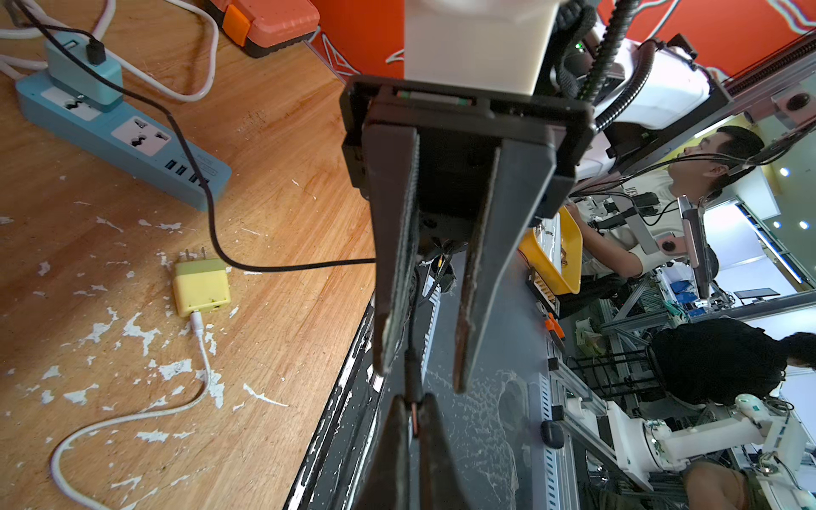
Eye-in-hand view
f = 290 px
Lateral shift needed to align the end effector with the blue power strip @ (131, 141) in centimetres? No need to be exact.
left: 27

Estimate the gripper-frame move that brings the fingertips to the teal adapter @ (80, 76). Use centimetres. No need to be exact.
left: 29 / up: 10 / forward: 22

How far in the gripper's pointing direction does the blue power strip @ (131, 141) lie beyond the fingertips in centimetres? No need to be exact.
23

